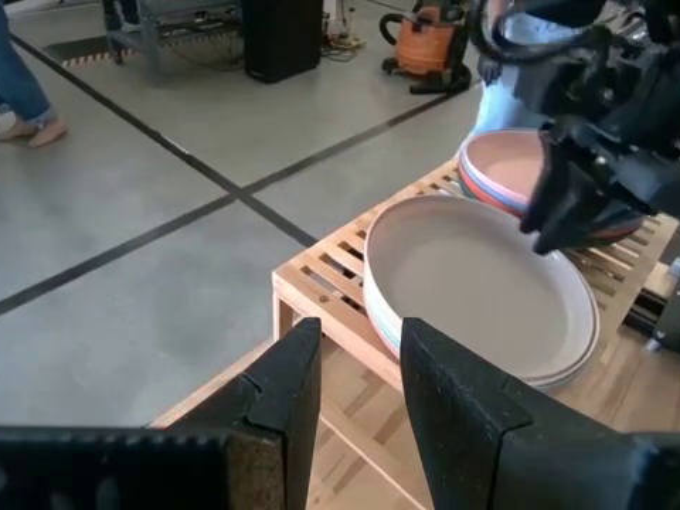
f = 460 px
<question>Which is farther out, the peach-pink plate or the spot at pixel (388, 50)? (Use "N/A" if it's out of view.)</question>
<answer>The spot at pixel (388, 50)</answer>
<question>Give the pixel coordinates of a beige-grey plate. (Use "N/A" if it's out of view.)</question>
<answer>(478, 285)</answer>
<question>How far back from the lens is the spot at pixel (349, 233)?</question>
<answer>46.7 cm</answer>
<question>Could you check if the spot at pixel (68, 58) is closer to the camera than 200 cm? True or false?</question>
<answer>False</answer>
